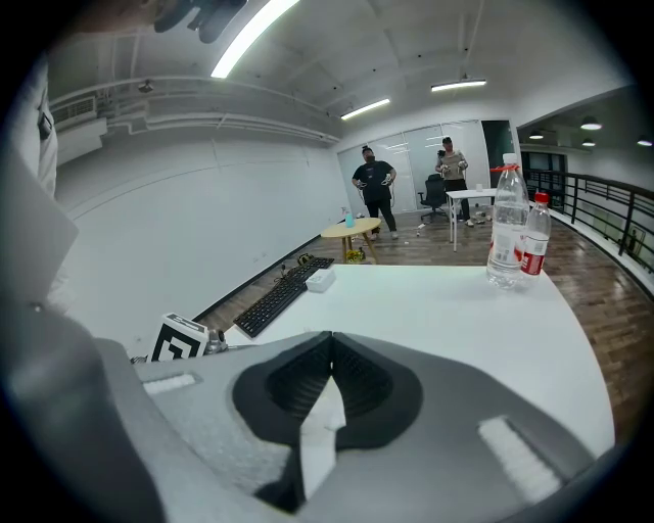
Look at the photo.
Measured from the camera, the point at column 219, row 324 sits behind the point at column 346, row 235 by 0.47 metres.
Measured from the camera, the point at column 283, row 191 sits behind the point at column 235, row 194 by 0.82 metres.
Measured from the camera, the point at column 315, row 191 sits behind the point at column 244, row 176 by 1.53 metres.
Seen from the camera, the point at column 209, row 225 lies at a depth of 2.00 metres.
